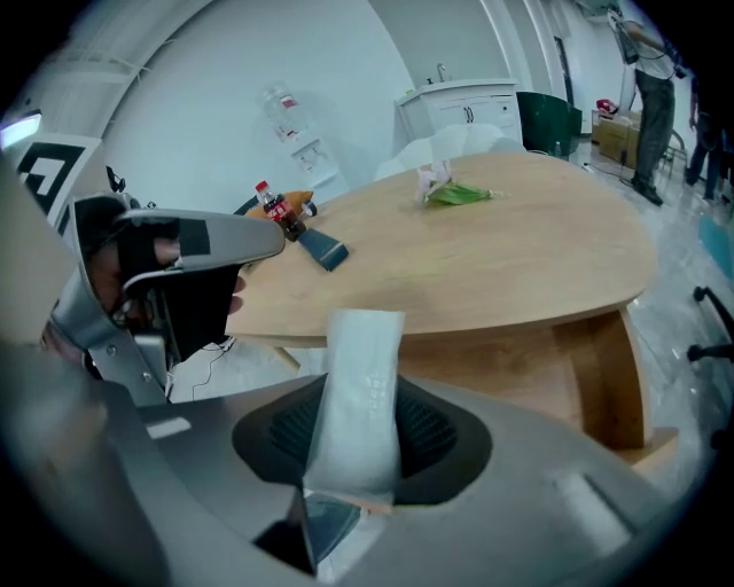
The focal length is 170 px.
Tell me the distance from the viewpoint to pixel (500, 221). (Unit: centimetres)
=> ~17 cm.
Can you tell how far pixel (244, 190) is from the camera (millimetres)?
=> ~1365 mm.
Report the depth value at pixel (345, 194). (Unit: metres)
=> ~0.51 m.
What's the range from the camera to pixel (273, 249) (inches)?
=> ~5 in.
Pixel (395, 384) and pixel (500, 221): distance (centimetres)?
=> ~22 cm.
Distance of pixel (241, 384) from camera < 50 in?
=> Yes.
